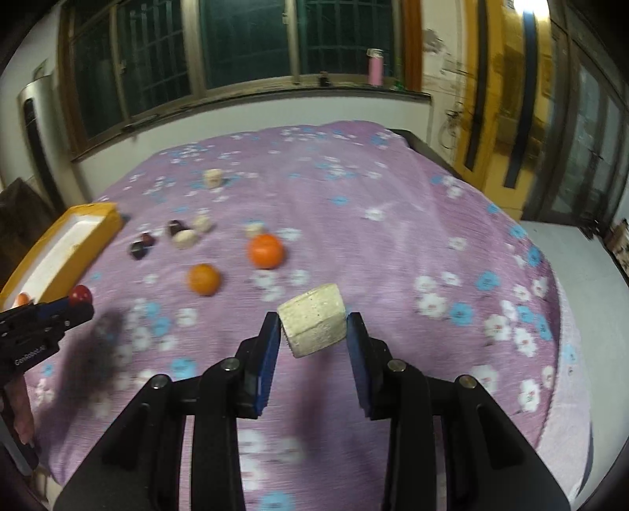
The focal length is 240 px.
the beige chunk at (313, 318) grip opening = 3 centimetres
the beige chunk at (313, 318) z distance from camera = 11 centimetres
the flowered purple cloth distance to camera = 19 centimetres
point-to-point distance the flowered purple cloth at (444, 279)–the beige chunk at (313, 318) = 15 centimetres
